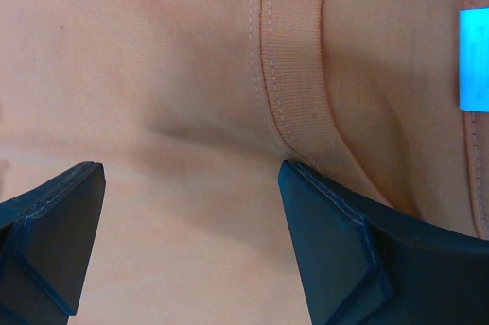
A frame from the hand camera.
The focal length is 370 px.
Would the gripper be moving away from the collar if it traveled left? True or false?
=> true
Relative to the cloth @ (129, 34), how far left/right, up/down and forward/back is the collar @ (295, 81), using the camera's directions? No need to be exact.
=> right by 6 centimeters, then down by 2 centimeters, then back by 2 centimeters
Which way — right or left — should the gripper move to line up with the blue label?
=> right
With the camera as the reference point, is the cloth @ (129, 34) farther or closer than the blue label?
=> farther
